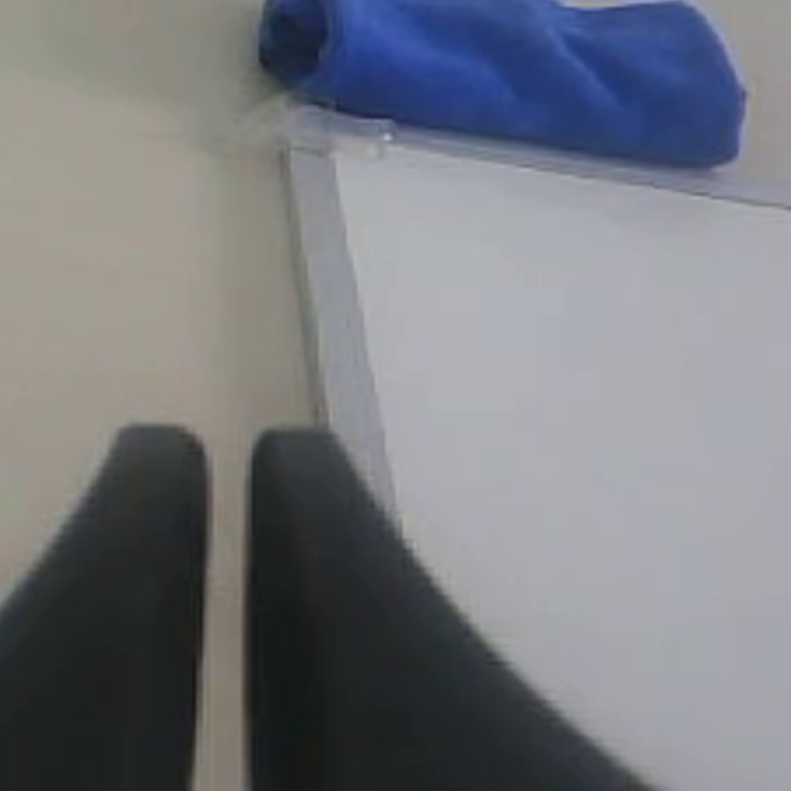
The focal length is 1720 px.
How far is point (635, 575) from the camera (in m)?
0.40
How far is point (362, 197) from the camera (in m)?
0.52
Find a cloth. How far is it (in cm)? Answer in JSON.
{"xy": [505, 50], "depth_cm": 56.3}
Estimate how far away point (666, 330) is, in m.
0.49
